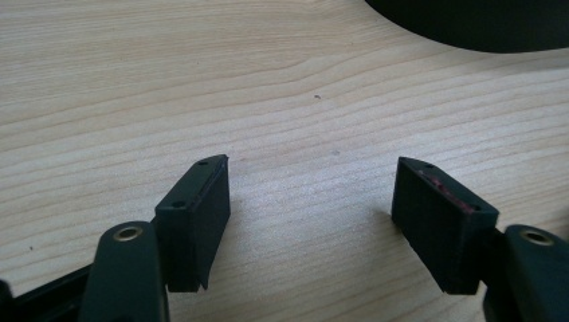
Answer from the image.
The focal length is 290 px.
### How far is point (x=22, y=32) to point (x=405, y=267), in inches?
~8.5in

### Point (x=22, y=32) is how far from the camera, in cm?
About 15.3cm.

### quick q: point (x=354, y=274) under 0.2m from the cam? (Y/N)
Y

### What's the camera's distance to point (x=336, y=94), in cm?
The camera is 13.7cm from point (x=336, y=94).

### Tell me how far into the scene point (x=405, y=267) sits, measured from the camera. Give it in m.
0.099m from the camera.

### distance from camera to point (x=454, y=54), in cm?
Approximately 15.4cm.

